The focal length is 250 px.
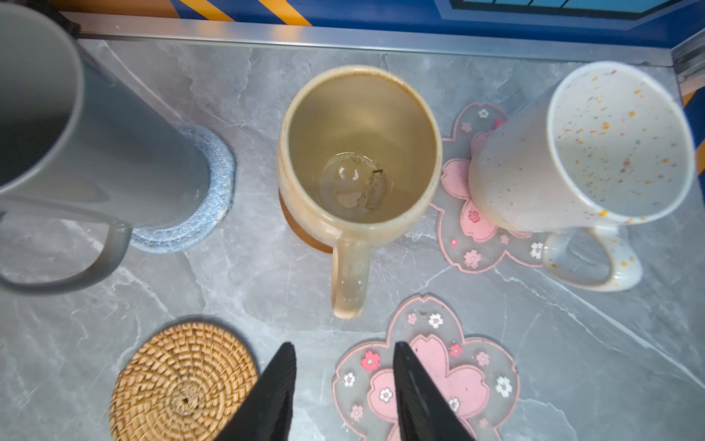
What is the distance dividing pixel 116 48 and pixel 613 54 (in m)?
0.515

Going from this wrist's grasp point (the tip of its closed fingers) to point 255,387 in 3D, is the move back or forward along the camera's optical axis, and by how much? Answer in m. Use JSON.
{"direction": "back", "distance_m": 0.023}

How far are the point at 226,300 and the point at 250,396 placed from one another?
155mm

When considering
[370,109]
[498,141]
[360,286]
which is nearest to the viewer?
[360,286]

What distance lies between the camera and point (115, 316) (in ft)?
0.647

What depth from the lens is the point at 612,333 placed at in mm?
222

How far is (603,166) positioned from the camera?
18.2cm

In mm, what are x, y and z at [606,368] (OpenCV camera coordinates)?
(231, 126, 218)

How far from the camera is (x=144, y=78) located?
22.8 centimetres

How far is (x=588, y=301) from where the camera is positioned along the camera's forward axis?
0.225 metres

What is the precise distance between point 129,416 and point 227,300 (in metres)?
0.099

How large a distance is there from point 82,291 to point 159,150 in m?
0.146

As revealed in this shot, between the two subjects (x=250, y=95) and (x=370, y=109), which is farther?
(x=250, y=95)

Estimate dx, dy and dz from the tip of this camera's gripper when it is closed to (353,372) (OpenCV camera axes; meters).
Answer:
(0.006, 0.069, 0.107)

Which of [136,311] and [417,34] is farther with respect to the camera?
[417,34]

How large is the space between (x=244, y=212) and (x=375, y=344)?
0.502ft

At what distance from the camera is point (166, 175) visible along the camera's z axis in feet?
0.518

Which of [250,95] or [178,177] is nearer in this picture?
[178,177]

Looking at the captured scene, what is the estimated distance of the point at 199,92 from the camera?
0.752ft

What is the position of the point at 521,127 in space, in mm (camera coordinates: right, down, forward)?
(112, -52, 156)

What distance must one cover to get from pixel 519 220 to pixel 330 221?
0.483 feet

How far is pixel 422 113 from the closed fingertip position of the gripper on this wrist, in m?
0.118

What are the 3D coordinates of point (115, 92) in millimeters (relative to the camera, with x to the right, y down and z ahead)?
(-109, -54, 117)

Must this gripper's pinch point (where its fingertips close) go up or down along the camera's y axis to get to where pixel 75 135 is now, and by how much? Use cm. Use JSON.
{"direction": "up", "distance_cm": 8.1}

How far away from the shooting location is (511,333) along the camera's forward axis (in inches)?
8.51

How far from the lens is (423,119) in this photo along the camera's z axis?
137mm

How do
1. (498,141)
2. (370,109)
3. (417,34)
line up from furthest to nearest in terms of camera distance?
(417,34) > (498,141) > (370,109)
